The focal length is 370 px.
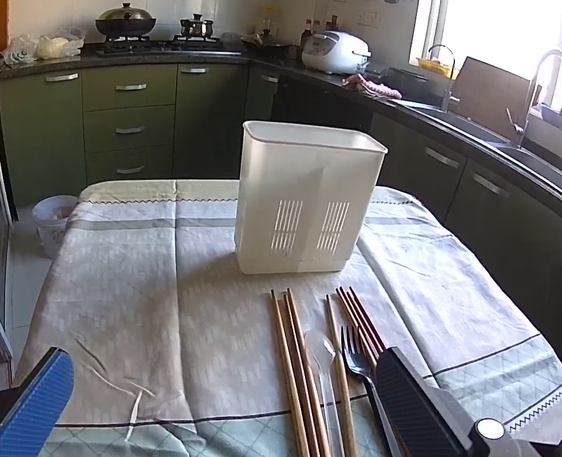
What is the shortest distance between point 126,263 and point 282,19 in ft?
7.521

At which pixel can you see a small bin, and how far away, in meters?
[52, 224], 1.284 meters

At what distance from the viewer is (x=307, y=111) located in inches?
59.51

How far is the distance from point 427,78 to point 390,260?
138.5 cm

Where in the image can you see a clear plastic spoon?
(320,355)

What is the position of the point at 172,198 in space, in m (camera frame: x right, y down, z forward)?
(-0.159, -0.046, 0.523)

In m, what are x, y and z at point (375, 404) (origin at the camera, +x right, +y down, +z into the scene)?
(0.086, 0.148, 0.283)

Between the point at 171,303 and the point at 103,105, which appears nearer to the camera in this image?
the point at 171,303

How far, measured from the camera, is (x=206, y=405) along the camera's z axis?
10.12 inches

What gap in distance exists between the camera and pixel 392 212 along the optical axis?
61.5 cm

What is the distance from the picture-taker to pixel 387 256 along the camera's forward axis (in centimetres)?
48.7

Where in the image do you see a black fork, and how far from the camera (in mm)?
(364, 379), 305 mm

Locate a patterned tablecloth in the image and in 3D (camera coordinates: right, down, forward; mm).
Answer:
(138, 325), at (-131, 90, 312)

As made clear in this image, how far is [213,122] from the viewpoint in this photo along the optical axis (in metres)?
1.889

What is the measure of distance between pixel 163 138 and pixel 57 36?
865mm

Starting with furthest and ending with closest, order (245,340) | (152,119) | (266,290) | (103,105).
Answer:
(152,119), (103,105), (266,290), (245,340)

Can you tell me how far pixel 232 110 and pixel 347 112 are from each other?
797 millimetres

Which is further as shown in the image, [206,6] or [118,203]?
[206,6]

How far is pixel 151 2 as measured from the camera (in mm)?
1795

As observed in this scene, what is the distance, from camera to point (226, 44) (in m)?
2.059

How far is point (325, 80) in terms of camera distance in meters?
1.380

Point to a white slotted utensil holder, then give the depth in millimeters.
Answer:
[307, 200], 368 millimeters
